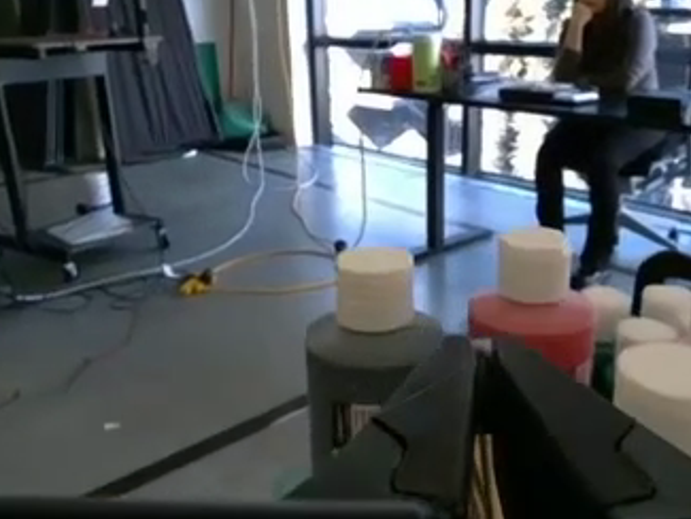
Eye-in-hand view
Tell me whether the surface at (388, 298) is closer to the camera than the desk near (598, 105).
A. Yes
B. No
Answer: A
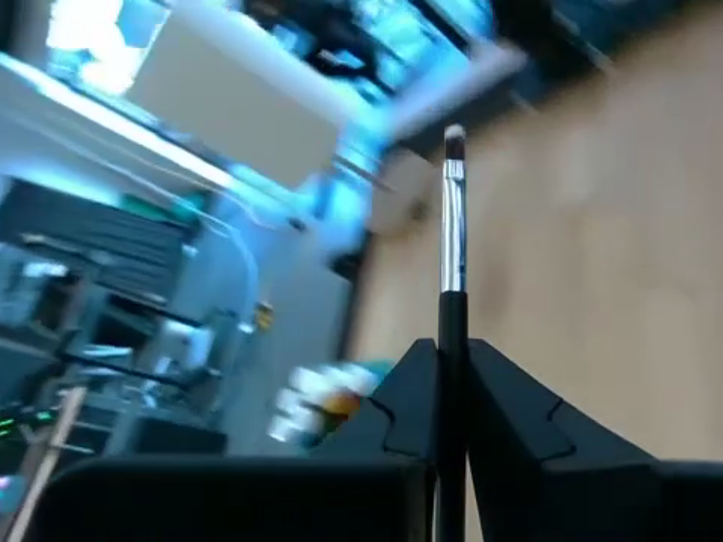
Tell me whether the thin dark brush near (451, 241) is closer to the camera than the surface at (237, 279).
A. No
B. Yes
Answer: B
